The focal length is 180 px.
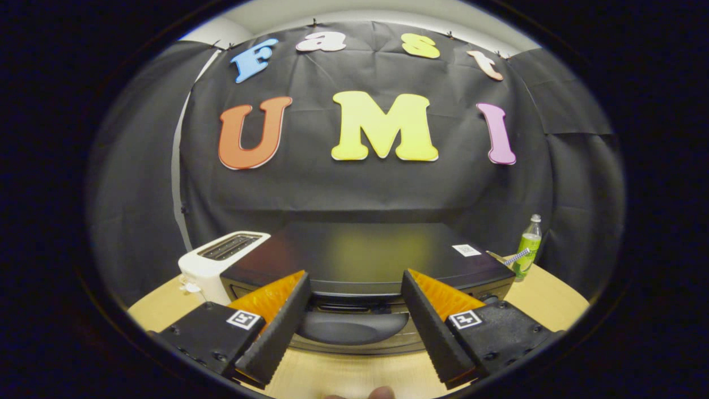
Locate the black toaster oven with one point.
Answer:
(365, 254)

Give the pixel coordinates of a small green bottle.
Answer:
[527, 248]

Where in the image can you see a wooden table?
(548, 300)

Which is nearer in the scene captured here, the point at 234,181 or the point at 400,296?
the point at 400,296

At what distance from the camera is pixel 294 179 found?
54.7cm

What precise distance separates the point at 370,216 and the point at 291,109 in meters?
0.511

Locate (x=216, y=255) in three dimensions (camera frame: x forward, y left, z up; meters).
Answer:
(0.218, 0.225, -0.102)

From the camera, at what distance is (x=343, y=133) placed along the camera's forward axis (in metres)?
0.556

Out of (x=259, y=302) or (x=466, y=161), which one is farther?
(x=466, y=161)

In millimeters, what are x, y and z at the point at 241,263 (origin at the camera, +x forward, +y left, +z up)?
(161, 127, -80)

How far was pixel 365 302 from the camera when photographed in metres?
0.126

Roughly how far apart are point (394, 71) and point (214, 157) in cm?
80.9

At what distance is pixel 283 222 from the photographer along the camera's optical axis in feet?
1.792

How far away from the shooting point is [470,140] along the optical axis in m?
0.539

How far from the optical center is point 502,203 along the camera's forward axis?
1.778 feet

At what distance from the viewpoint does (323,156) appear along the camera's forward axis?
552mm

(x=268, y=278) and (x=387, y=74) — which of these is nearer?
(x=268, y=278)

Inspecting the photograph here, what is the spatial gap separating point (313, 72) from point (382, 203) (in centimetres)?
65.4

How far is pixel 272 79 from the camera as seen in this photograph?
20.85 inches

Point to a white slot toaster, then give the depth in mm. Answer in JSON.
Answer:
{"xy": [213, 263], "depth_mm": 187}

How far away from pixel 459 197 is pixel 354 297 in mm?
561
